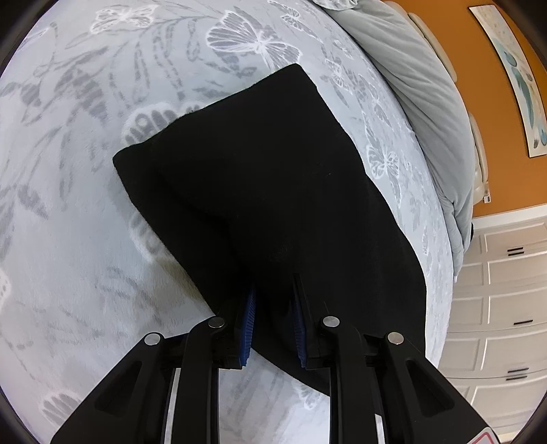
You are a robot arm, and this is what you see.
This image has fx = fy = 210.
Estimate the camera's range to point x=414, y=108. 53.8 centimeters.
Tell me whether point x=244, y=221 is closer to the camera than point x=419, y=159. Yes.
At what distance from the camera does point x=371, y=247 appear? 19.3 centimeters.
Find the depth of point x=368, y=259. 18.7 centimeters.
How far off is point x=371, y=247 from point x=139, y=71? 24.7 centimeters.
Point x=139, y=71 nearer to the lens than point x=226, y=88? Yes.
